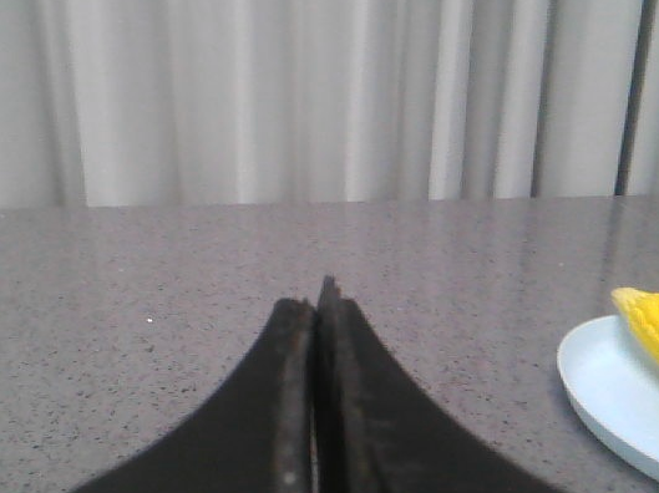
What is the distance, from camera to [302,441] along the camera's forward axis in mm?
75

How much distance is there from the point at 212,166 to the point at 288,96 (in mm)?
127

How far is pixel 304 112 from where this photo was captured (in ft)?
2.414

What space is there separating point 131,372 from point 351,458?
375 mm

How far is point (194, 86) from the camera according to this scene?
704mm

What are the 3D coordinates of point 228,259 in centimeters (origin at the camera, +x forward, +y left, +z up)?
(59.6, 9.9, -1.3)

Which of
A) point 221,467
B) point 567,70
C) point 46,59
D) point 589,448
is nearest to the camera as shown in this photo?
point 221,467

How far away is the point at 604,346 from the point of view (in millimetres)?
442

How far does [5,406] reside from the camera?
1.263 feet

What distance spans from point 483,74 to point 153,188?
0.429 metres

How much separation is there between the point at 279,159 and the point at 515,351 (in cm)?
39.8

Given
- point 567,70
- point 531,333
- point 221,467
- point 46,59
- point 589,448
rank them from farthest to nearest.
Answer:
1. point 567,70
2. point 46,59
3. point 531,333
4. point 589,448
5. point 221,467

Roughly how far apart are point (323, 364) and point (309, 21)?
650 millimetres

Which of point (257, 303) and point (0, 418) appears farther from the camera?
point (257, 303)

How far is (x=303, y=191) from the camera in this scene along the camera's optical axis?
772 millimetres

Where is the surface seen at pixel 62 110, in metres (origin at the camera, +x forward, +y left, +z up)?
(0.700, 0.310, 0.159)

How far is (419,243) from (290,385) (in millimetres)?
567

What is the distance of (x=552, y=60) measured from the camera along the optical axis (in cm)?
75.1

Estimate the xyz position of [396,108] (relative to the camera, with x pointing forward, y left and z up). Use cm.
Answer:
(74.7, -8.3, 17.0)

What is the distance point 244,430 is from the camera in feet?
0.243

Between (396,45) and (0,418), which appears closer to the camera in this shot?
(0,418)

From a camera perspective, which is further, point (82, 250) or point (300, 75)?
point (300, 75)

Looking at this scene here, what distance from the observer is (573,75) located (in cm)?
75.6
